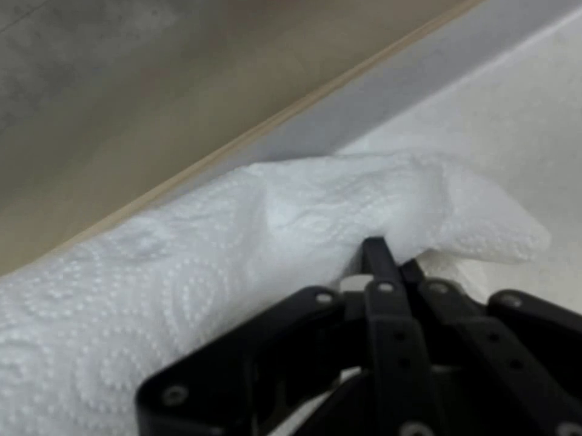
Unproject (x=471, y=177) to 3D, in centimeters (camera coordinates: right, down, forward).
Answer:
(6.5, -1.5, 15.8)

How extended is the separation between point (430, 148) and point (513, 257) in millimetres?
52

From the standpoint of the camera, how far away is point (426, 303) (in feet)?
0.395

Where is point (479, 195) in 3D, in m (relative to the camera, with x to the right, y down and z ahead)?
(0.067, -0.008, 0.156)

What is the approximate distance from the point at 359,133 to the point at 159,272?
3.18 inches

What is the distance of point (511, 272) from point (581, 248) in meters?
0.035

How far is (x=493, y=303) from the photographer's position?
0.391 ft

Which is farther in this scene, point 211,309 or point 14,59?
point 14,59

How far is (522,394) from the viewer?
0.077 m

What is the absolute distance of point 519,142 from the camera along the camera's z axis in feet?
0.527

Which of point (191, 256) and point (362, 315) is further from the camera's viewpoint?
point (191, 256)

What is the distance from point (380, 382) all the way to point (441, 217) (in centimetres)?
8.5

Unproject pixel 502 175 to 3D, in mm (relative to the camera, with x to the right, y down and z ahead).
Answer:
(81, -16, 167)

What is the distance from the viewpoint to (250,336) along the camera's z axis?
0.103 metres

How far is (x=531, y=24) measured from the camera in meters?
0.144

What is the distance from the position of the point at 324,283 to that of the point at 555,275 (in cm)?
12.1

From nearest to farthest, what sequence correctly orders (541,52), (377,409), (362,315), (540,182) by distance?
(377,409) → (362,315) → (541,52) → (540,182)

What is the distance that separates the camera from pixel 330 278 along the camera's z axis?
156 mm

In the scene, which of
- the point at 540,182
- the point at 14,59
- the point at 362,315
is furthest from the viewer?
the point at 14,59

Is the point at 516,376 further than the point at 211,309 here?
No

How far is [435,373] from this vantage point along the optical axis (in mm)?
93

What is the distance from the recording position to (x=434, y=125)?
0.150m

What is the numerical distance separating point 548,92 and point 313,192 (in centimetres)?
8.9
